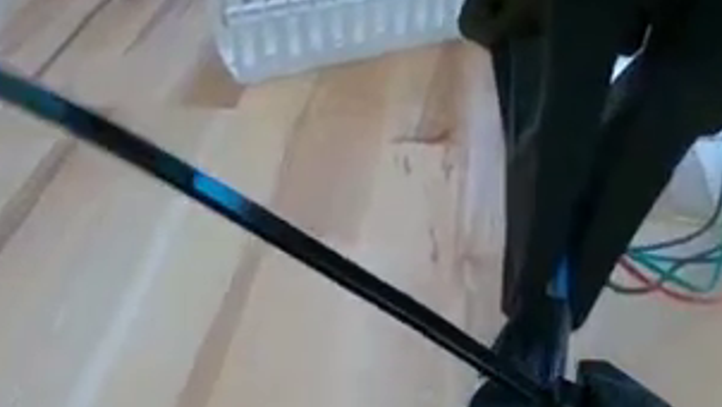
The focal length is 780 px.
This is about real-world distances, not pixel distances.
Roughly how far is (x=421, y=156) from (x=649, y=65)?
26.8 centimetres

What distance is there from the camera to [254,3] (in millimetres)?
506

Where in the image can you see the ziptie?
(197, 192)

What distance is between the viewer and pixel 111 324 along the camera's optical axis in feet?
1.104

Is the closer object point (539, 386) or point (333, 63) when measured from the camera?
point (539, 386)

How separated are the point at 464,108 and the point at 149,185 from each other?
18.3cm

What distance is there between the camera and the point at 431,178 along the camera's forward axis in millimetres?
412

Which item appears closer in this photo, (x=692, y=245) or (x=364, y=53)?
(x=692, y=245)

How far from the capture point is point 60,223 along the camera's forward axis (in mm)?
392

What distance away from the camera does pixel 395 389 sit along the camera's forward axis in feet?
0.992

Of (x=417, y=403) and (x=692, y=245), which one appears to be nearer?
(x=417, y=403)

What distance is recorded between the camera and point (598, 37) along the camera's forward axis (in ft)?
0.506

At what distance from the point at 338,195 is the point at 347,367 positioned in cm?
11.4

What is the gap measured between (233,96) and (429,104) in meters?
0.116

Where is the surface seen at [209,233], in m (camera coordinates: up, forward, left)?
(-0.015, 0.382, 0.071)

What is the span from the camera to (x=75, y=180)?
16.50 inches

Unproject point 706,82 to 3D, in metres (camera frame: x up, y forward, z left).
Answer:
(0.025, 0.155, -0.072)

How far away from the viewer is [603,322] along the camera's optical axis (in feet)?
1.063
